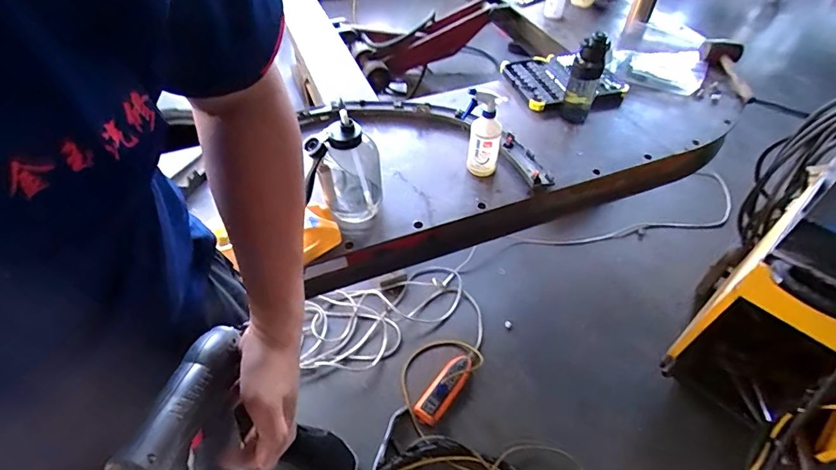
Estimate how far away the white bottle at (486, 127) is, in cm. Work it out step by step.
Edge pixels: (487, 90), (485, 177)
True size ~ 20.3 cm
Size in the image = sqrt((487 - 485)**2 + (177 - 90)**2) = 87 px
Focal length ~ 440 px
Distance from the camera = focal length * true size / size in the image = 440 * 20.3 / 87 = 102.7 cm
